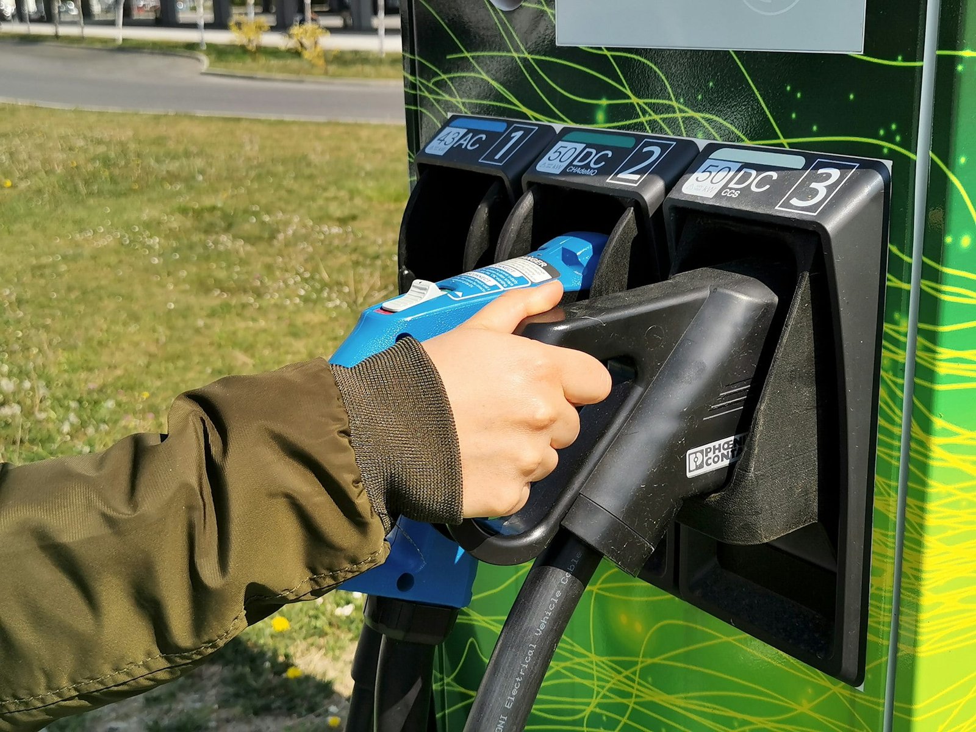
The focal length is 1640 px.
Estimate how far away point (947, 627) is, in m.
0.878
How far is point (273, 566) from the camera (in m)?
0.821
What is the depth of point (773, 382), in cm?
86.0
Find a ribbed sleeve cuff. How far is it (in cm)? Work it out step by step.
Pixel: (403, 435)
Opposite edges: (382, 351), (429, 521)
Size in the image = sqrt((429 - 382)**2 + (521 - 351)**2) = 176 px
Actual size ~ 9.0 cm
Distance = focal length * actual size / size in the image = 1640 * 9.0 / 176 = 83.9 cm
